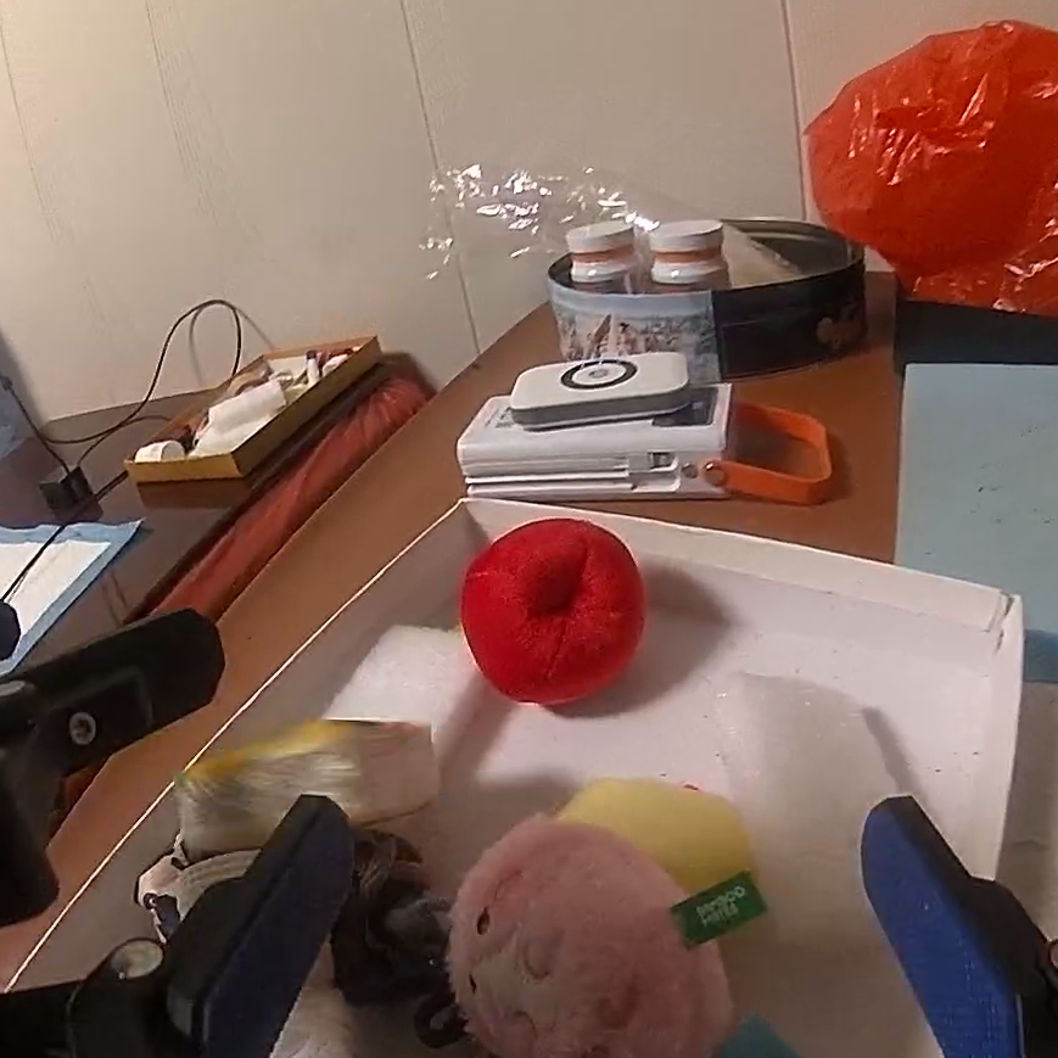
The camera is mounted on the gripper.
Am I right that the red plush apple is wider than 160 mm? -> No.
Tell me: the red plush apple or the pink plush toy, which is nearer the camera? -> pink plush toy
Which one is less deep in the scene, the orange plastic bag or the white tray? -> white tray
